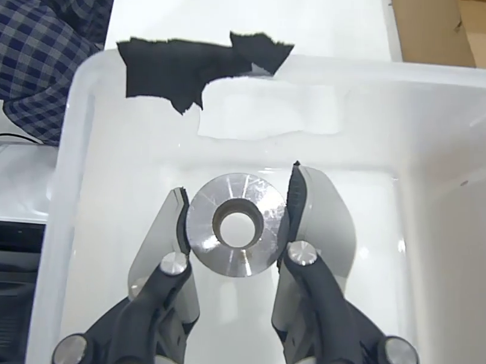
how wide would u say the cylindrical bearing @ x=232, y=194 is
~0.037 meters
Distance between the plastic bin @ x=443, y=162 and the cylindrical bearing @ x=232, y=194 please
~0.135 meters
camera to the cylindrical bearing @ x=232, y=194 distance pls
~0.110 meters
